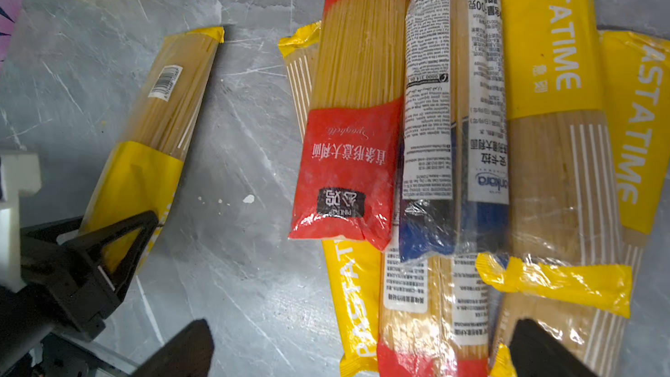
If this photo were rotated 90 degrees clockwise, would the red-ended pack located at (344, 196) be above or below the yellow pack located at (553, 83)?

above

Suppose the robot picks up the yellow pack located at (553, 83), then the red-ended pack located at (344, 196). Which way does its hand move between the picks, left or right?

left

